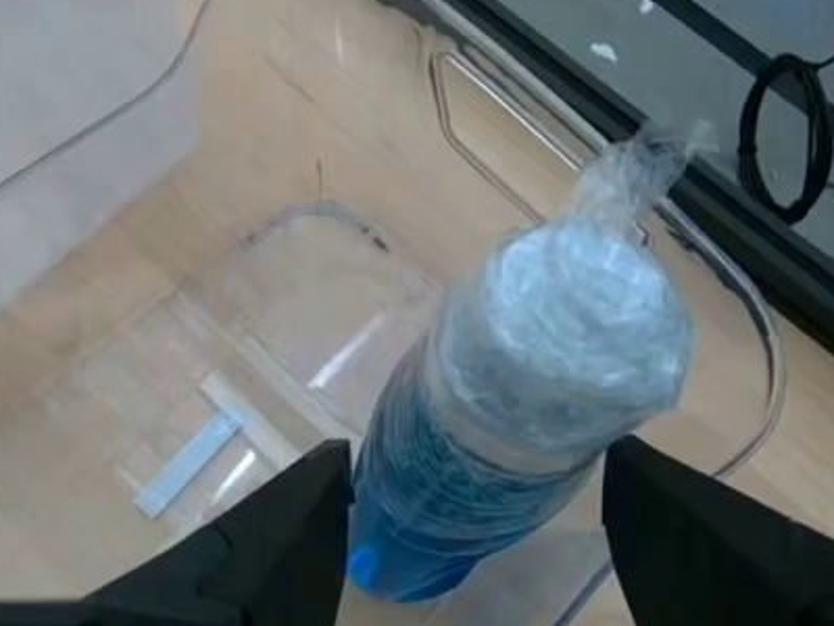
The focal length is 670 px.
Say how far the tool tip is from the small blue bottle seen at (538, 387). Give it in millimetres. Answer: Close to 29 millimetres.
